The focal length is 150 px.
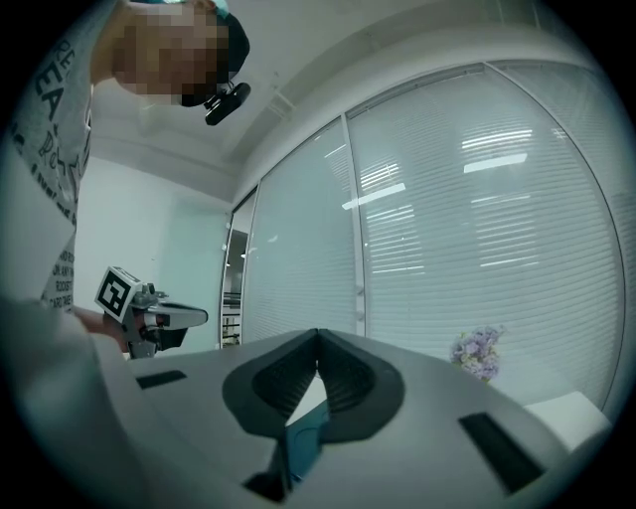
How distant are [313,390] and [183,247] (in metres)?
2.208

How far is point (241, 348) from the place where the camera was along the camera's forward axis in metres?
0.068

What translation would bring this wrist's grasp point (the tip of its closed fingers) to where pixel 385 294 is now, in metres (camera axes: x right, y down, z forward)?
(0.251, 0.096, 0.409)

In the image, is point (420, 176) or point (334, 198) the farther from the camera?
point (334, 198)

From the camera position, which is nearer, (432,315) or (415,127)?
(432,315)

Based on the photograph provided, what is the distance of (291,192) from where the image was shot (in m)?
1.087

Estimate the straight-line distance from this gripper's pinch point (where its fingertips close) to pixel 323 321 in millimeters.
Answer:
617

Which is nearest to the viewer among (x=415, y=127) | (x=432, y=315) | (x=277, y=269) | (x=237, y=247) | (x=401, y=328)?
(x=432, y=315)

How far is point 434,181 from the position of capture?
0.459 m

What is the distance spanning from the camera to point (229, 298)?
2.241 m

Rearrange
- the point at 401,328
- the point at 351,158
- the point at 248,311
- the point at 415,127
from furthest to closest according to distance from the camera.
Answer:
the point at 248,311
the point at 351,158
the point at 415,127
the point at 401,328

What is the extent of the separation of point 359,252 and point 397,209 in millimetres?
236

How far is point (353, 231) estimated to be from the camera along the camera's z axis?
667 millimetres

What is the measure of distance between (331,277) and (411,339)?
0.415 metres

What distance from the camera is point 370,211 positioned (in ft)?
2.057

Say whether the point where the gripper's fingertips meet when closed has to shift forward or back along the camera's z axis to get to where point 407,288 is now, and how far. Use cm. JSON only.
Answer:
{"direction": "forward", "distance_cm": 36.1}

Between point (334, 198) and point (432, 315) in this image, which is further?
point (334, 198)

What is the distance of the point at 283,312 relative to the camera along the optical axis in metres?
0.858

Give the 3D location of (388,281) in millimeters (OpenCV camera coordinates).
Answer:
(255, 101, 519)

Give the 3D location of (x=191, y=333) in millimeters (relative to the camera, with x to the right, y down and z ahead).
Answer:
(-1635, 1013, 1433)

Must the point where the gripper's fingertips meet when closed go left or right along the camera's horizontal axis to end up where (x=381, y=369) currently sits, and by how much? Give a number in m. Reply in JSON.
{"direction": "right", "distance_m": 0.035}

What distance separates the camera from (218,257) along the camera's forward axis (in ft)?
6.432

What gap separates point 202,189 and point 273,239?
6.524 feet

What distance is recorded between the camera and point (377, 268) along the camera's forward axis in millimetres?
557

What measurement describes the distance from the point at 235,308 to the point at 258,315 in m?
1.665

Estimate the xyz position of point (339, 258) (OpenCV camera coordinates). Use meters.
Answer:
(0.094, 0.021, 0.685)

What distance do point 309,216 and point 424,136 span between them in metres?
0.742
